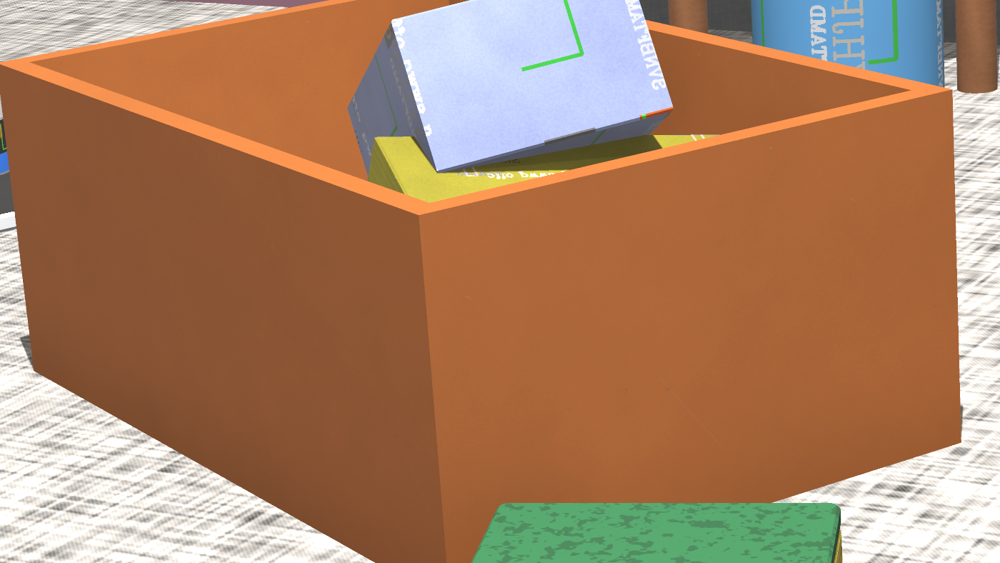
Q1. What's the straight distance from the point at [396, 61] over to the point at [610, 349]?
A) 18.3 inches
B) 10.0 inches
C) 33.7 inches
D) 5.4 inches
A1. D

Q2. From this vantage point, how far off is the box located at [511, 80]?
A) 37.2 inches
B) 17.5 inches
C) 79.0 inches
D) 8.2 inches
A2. A

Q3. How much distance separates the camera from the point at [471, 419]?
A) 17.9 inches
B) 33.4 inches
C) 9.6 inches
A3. B

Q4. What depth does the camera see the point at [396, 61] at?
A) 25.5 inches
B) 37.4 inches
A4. B

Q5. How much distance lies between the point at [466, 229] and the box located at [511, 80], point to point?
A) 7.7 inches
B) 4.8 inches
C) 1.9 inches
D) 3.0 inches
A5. B

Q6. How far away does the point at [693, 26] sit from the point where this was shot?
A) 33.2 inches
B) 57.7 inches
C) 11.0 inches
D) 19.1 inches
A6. B

